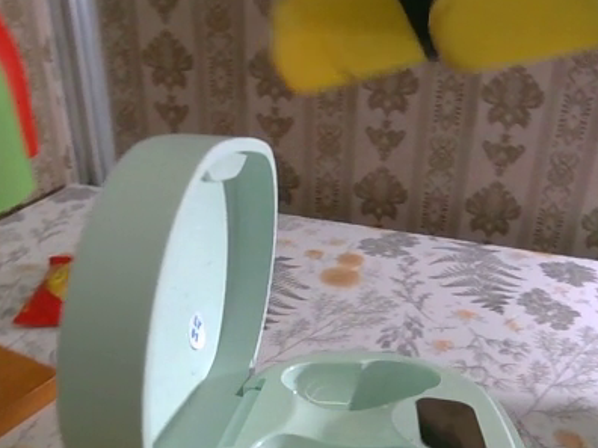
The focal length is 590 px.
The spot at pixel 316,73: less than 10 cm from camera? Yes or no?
no
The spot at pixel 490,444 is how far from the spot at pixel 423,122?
656 mm
